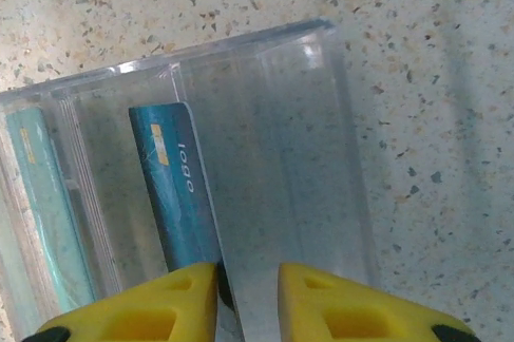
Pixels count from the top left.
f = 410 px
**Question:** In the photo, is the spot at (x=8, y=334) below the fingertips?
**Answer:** yes

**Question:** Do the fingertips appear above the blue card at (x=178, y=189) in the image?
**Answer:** no

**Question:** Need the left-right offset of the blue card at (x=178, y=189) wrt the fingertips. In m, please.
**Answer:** left: 0.017

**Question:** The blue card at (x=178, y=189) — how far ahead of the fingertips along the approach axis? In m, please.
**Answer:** 0.017

